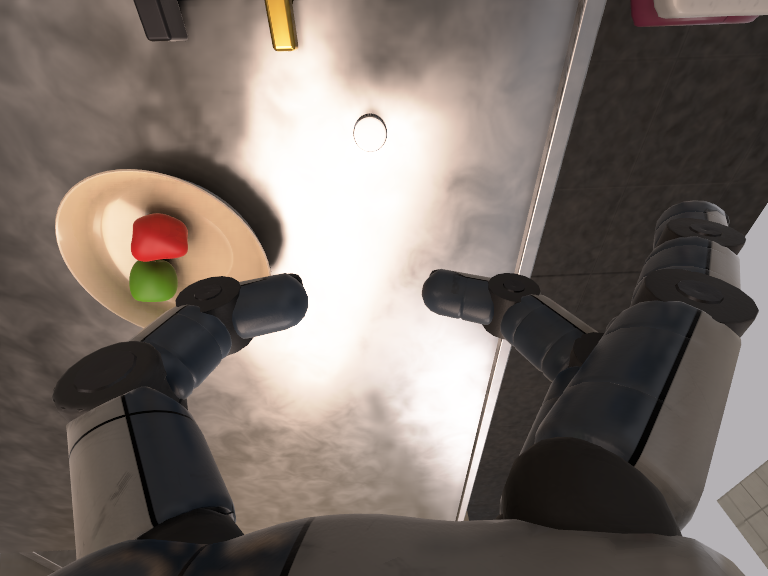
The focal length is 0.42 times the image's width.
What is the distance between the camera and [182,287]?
446 mm

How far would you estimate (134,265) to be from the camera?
1.296ft

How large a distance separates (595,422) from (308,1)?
36.8cm

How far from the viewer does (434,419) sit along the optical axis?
65.8cm

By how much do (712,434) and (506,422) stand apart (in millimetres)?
2441

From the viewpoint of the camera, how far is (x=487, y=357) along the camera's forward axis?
558mm

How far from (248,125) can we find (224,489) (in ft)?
1.18

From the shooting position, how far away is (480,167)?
1.230 ft

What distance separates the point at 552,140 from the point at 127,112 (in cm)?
42.5

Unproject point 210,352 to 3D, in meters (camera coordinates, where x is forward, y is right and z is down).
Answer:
(0.098, -0.050, 0.019)

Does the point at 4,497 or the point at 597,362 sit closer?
the point at 597,362

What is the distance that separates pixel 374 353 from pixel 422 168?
0.30 m

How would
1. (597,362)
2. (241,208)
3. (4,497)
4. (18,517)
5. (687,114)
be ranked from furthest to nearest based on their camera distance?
1. (687,114)
2. (18,517)
3. (4,497)
4. (241,208)
5. (597,362)

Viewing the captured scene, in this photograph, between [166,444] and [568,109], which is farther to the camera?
[568,109]

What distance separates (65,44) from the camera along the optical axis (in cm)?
30.0

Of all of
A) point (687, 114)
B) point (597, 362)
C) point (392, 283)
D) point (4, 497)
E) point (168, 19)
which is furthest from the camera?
point (687, 114)

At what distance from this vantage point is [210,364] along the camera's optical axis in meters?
0.10

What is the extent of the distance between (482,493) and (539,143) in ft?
10.29

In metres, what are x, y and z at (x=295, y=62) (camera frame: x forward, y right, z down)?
(0.313, -0.081, -0.207)

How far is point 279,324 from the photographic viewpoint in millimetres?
112

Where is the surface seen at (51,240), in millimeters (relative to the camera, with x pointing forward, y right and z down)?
(410, -400, -57)

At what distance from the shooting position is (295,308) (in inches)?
4.43

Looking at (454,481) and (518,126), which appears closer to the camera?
(518,126)
